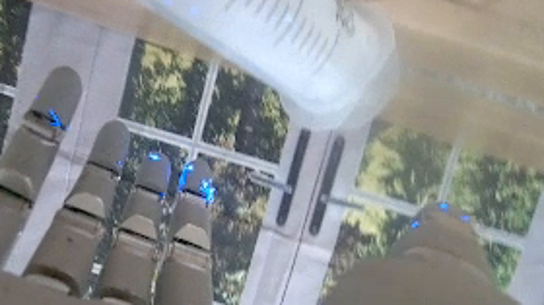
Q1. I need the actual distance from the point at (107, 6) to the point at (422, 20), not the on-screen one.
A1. Just about 32.8 cm.

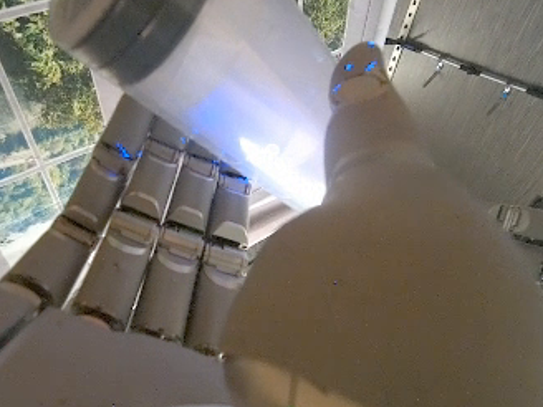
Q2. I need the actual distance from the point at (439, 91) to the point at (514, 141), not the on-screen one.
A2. Just about 36.3 cm.

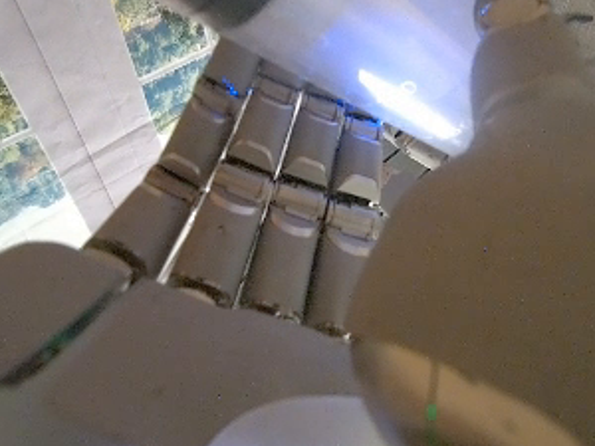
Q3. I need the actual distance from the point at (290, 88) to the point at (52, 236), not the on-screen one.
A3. Just about 65.4 cm.

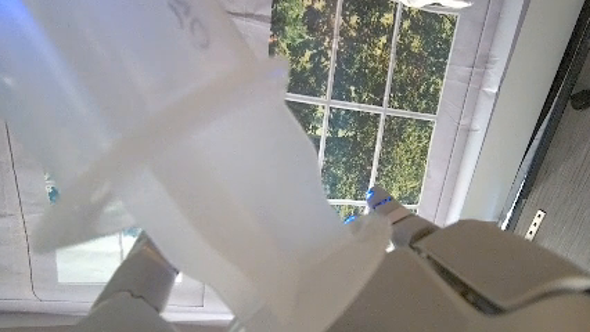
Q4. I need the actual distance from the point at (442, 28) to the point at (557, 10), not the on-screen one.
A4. Just about 125.8 cm.

